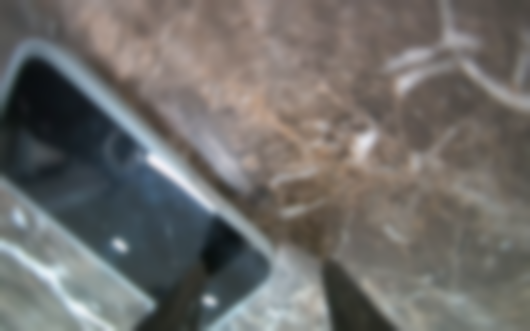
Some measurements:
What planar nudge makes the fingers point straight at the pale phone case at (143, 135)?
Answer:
For a straight-on approach to the pale phone case at (143, 135), shift the end effector 5.3 cm to the left and 6.1 cm up.
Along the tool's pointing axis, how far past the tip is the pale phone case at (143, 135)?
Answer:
The forward distance from the fingertips along the gripper's pointing direction to the pale phone case at (143, 135) is 1.8 cm.
